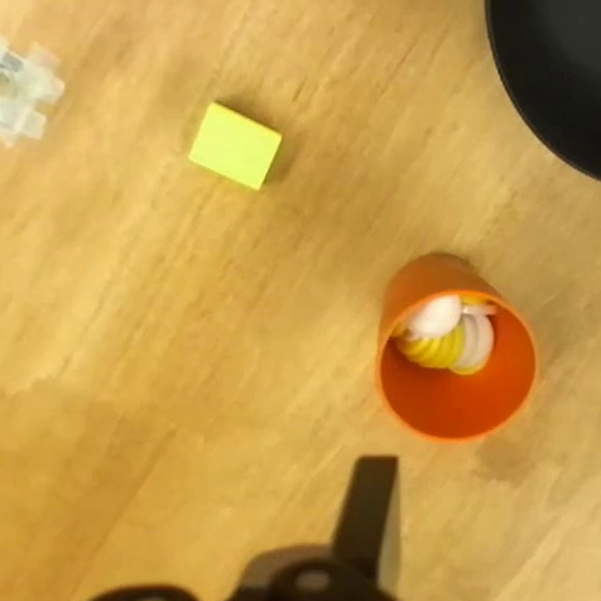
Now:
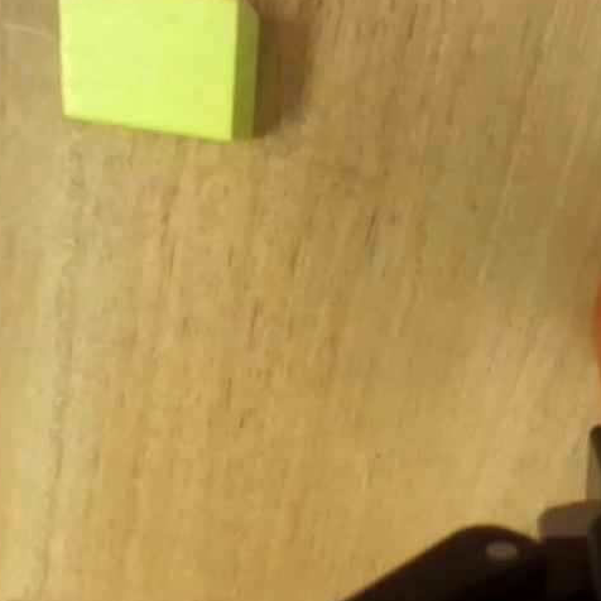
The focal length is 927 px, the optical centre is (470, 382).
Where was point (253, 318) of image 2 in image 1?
[226, 265]
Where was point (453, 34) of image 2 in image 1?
[361, 167]
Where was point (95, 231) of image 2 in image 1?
[163, 203]
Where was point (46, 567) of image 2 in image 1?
[65, 365]
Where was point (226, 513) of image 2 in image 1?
[176, 360]
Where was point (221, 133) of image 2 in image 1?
[255, 186]
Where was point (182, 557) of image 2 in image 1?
[143, 378]
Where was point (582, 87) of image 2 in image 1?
[411, 206]
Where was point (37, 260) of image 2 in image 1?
[128, 208]
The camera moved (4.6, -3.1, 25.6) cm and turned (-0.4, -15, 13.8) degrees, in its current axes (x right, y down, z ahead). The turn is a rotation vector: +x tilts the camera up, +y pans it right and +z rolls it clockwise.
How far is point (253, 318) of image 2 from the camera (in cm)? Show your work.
Match in image 1: (226, 265)
Lens distortion: small
Without the rotation = (226, 265) rotated by (0.4, 15, -13.8) degrees = (451, 294)
Parallax in x = 451 - 253 = 198 px
Pixels from centre = 451 - 470 = -19 px
Depth = (focal length · move right - pixels from centre · move ahead) / parallax = (927 · 4.6 - (-19) · 25.6) / 198 = (4264.2 - (-486.4)) / 198 = 4750.6 / 198 = 24.0 cm
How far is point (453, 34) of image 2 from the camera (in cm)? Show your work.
Match in image 1: (361, 167)
Lens distortion: small
Without the rotation = (361, 167) rotated by (0.4, 15, -13.8) degrees = (554, 164)
Parallax in y = 164 - 34 = 130 px
Pixels from centre = 164 - 382 = -218 px
Depth = (focal length · move down - pixels from centre · move ahead) / parallax = (927 · (-3.1) - (-218) · 25.6) / 130 = (-2873.7 - (-5580.8)) / 130 = 2707.1 / 130 = 20.8 cm
